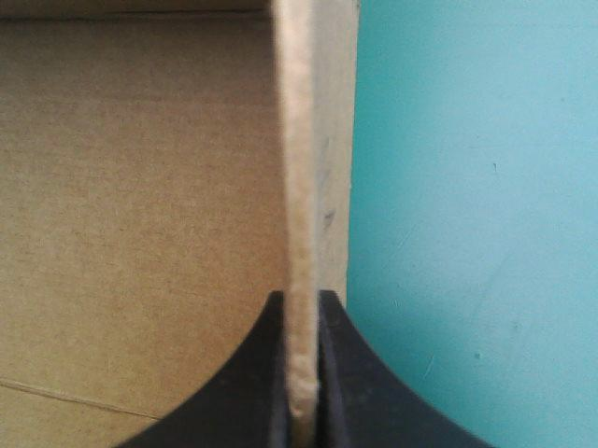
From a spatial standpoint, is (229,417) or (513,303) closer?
(229,417)

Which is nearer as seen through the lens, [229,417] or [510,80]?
[229,417]

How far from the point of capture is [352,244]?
450 millimetres

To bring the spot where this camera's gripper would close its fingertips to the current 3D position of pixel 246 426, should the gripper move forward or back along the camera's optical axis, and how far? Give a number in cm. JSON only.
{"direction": "back", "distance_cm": 5.9}

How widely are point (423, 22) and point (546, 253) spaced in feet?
0.93

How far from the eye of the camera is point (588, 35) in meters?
0.44

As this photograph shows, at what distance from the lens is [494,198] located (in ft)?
1.37

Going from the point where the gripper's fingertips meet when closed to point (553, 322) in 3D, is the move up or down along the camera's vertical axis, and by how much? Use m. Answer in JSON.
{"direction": "down", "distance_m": 0.062}

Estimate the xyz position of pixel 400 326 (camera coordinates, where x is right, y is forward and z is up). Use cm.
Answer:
(8.9, 40.5, -10.8)

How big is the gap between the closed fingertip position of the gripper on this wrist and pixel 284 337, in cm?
3.0

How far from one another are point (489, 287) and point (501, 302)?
1.5 centimetres

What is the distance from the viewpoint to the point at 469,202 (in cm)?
42.5

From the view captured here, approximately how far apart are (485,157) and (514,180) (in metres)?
0.03

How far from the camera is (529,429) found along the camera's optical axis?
343 millimetres

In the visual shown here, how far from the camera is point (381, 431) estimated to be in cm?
6.2

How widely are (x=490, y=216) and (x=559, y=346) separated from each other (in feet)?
0.39

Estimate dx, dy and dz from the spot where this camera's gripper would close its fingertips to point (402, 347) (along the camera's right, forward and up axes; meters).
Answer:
(0.088, 0.275, -0.093)

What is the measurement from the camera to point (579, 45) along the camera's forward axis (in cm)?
43.7

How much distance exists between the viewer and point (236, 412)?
6.8cm

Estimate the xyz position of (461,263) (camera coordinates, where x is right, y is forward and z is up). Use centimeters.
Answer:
(14.3, 40.7, -5.4)

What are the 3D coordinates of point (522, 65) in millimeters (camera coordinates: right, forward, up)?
(218, 452, 133)

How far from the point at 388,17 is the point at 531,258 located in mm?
313

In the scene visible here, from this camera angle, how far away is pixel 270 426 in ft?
0.21

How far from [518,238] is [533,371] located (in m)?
0.11

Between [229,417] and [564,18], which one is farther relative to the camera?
[564,18]
